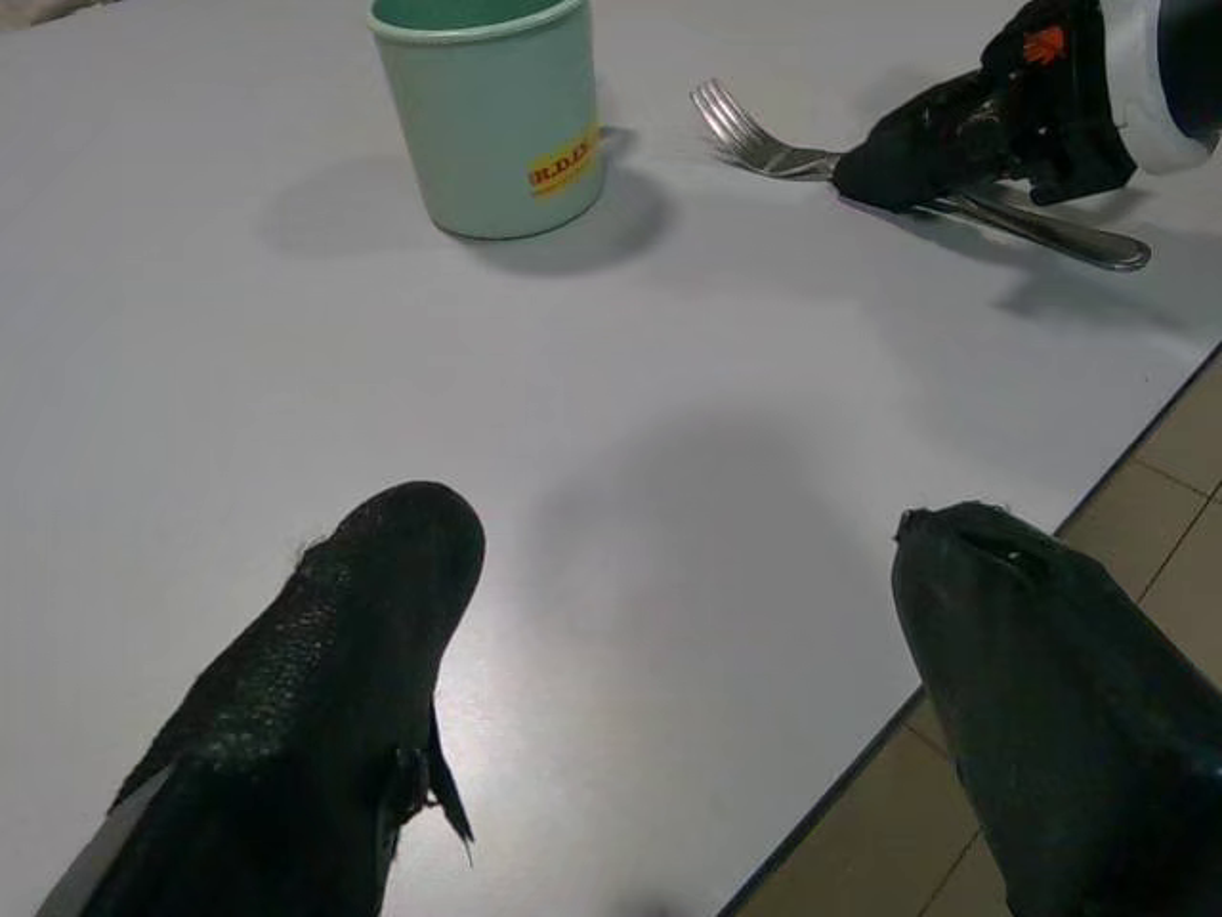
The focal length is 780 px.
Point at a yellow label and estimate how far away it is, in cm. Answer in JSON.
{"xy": [562, 167], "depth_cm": 29.1}
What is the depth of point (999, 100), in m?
0.235
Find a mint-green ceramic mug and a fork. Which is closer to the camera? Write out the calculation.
Mint-green ceramic mug: pixel (489, 77), depth ~ 25.1 cm
Fork: pixel (745, 142), depth ~ 32.9 cm
Comparison: 25.1 < 32.9
Closer: mint-green ceramic mug
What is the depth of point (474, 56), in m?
0.244
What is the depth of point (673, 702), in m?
0.177
